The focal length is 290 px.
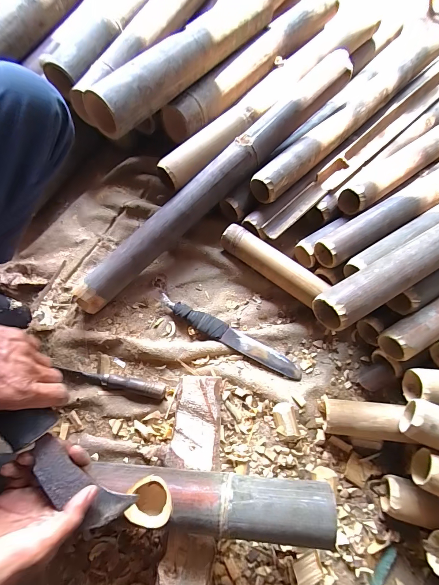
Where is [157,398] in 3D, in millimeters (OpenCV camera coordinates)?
(-106, 181, 483)

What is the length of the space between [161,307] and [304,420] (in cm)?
32.4

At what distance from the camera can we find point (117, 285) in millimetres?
516

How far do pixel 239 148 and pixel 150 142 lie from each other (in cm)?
22.3

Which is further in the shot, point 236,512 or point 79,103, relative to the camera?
point 79,103

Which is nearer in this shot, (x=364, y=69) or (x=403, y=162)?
(x=403, y=162)

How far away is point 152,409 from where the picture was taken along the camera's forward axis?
481mm

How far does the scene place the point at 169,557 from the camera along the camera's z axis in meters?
0.375

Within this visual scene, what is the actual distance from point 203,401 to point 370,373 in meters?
0.299

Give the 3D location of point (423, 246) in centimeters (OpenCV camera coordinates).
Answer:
(30.0, -6.6, 44.5)

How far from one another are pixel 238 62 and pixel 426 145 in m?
0.408

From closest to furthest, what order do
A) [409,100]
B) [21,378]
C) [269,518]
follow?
[21,378], [269,518], [409,100]

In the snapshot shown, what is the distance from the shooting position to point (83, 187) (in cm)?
64.0

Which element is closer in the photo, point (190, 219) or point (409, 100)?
point (190, 219)

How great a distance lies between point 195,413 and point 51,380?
0.213m

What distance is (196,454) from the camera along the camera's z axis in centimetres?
42.5

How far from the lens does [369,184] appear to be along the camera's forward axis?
0.540 metres

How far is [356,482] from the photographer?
0.456 meters

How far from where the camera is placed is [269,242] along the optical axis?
0.564 meters

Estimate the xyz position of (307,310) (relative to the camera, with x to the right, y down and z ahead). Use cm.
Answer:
(16.6, 3.6, 55.9)

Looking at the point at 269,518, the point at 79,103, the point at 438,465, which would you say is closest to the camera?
the point at 269,518

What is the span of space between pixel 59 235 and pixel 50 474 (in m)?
0.443

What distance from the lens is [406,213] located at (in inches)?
20.85
